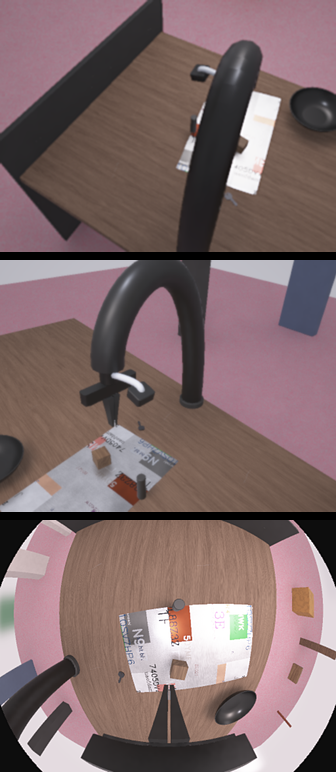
Input: quick q: the bowl located at (235, 707) under 90 cm from the cam? Return a boolean.
Output: true
Input: Give me the range from the camera to the key located at (121, 676).
Output: 32.3 cm, roughly.
Input: How far is the block located at (178, 670) located from the cylinder located at (178, 605)?
Output: Just about 15.7 cm.
Input: Give me the range from the camera to the point at (158, 676).
Output: About 32.5 cm.
Input: Which sits in front relative to the camera, the block located at (178, 670) or the cylinder located at (178, 605)?
Output: The closer one is the cylinder.
Input: Which is at a greater distance from the camera, the point at (58, 608) or the point at (206, 574)?
Output: My answer is the point at (58, 608).
Input: I'm wondering how far the bowl located at (235, 707) is from the key located at (121, 676).
Output: About 48.0 cm apart.
